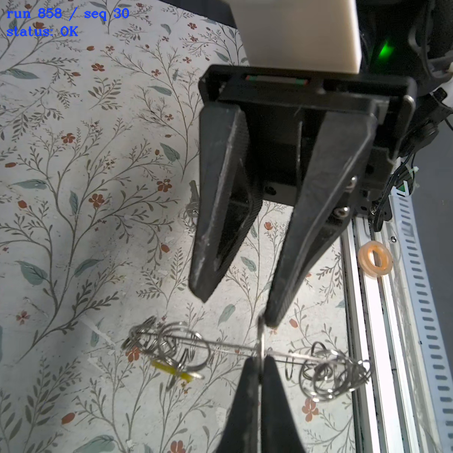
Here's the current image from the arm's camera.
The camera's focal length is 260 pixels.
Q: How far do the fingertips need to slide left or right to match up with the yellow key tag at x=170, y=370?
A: 81 millimetres to the left
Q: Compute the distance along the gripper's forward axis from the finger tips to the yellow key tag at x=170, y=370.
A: 99 millimetres
